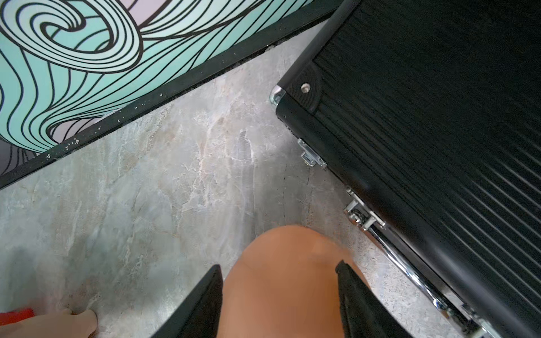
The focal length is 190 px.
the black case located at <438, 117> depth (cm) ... 11.3
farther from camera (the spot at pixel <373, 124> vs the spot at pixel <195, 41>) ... spot at pixel <195, 41>
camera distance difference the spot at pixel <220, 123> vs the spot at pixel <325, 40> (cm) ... 9.5
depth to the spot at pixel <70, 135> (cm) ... 30.9
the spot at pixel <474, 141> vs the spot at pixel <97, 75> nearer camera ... spot at pixel <474, 141>
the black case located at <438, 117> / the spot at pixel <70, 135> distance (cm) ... 47.4
